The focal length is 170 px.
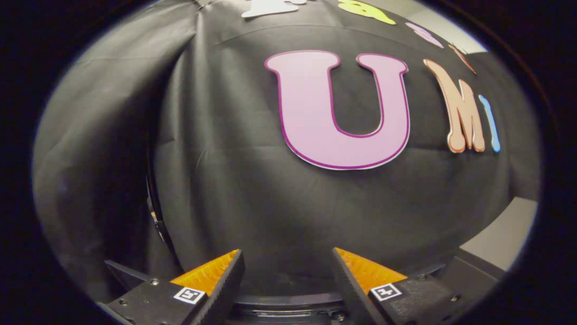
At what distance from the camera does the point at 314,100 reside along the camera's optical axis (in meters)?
0.320

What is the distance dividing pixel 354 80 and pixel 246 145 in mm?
274

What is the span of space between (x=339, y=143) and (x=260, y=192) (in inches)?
7.67

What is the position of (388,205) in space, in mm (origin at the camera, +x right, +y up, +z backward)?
(221, -103, -326)

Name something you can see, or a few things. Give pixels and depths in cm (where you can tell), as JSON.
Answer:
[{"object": "black cloth wall", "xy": [244, 184], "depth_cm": 35.1}, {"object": "washing machine", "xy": [287, 323]}]

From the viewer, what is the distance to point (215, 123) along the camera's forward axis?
34.9 centimetres

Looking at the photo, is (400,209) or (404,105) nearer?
(404,105)

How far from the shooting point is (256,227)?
353 millimetres

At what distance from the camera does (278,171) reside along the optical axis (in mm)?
346

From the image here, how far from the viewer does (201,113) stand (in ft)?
1.115

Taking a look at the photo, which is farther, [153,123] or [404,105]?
[404,105]

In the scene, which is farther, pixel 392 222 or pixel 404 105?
pixel 392 222

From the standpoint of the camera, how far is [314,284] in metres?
0.348

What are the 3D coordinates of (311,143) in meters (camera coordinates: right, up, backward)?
(0.043, 0.043, -0.334)

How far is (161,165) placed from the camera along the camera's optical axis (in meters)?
0.277

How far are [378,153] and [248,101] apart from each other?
0.294 metres

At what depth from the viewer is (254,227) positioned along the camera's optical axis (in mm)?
353

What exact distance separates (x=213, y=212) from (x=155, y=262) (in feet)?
0.633
